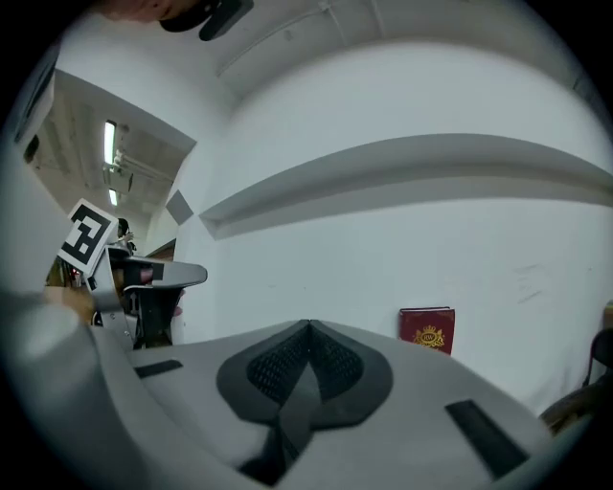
Prompt: Estimate the distance between the camera and the spot at pixel (x=282, y=242). [m]
Response: 0.676

Prompt: If you stretched a string from the spot at pixel (x=383, y=270) straight to the spot at pixel (x=282, y=242), how long would it be? [m]
Response: 0.450

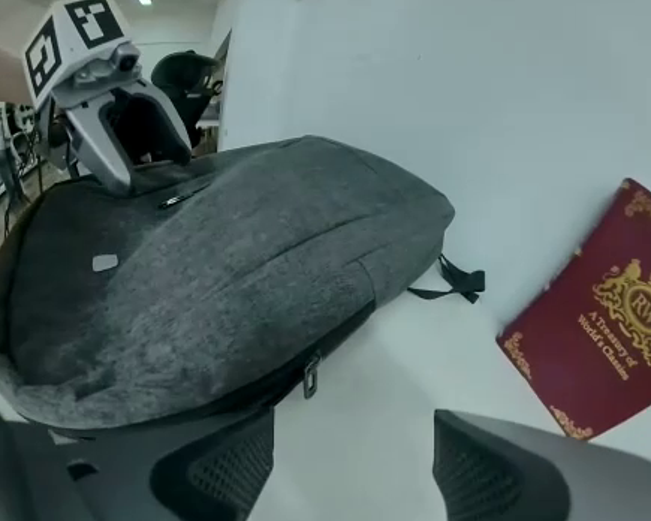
Prompt: Estimate the distance between the camera and the spot at pixel (x=213, y=381). [m]
Response: 0.097

Prompt: If you stretched a string from the spot at pixel (x=412, y=457) straight to the spot at pixel (x=159, y=346), how long would it be? [m]
Response: 0.169

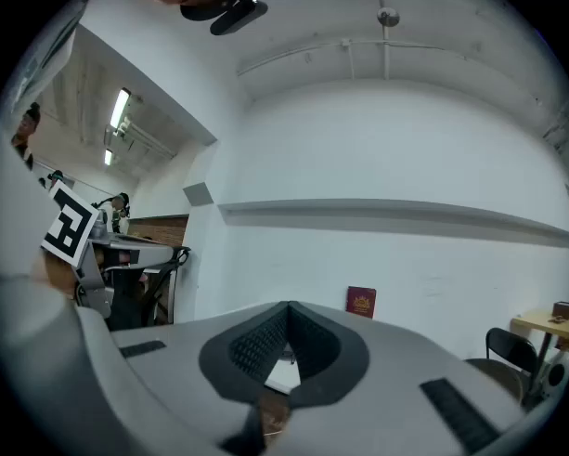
Prompt: Estimate the distance between the camera and the spot at pixel (x=348, y=185). [m]
Response: 0.802

Prompt: If you stretched a string from the spot at pixel (x=168, y=306) straight to the spot at pixel (x=348, y=185), how long would it be? [m]
Response: 2.354

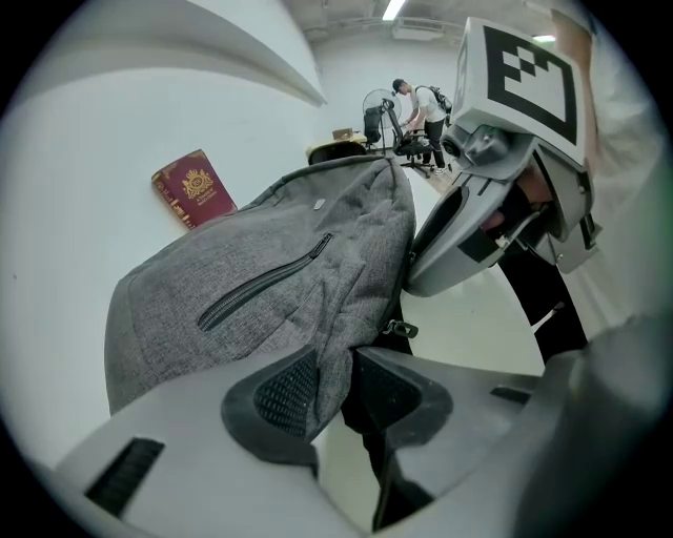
Prompt: Estimate the distance between the camera and the spot at pixel (x=394, y=378). [m]
Response: 0.066

Prompt: If you stretched a string from the spot at pixel (x=260, y=170) straight to the spot at pixel (x=471, y=338), how long would it be? [m]
Response: 0.930

